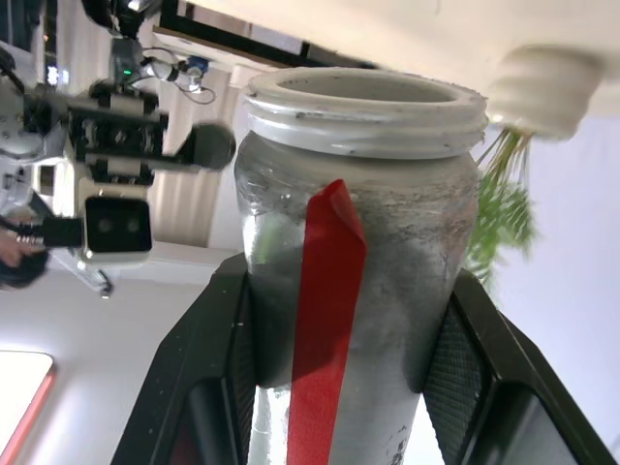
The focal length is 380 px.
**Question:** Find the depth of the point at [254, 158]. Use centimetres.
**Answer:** The depth is 6.8 cm.

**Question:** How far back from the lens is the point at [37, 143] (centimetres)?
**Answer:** 25.8 cm.

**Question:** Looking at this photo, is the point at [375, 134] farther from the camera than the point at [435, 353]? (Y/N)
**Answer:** N.

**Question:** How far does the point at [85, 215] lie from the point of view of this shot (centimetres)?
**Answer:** 22.8 cm.

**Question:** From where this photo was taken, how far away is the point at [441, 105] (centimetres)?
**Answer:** 6.0 cm, roughly.

